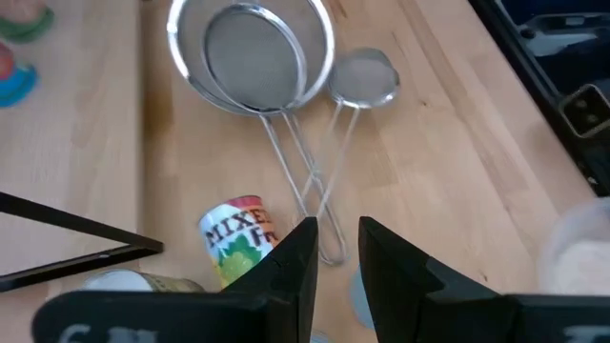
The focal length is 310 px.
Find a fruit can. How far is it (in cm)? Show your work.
Pixel: (235, 225)
Opposite edges: (207, 251), (272, 224)
Apparent size = √((272 − 207)² + (251 − 224)²) = 70 px
Real size ≈ 6.0 cm
Depth = focal length × real size / apparent size = 310 × 6.0 / 70 = 26.6 cm
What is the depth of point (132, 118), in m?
0.331
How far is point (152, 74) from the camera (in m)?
0.411
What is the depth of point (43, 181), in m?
0.307
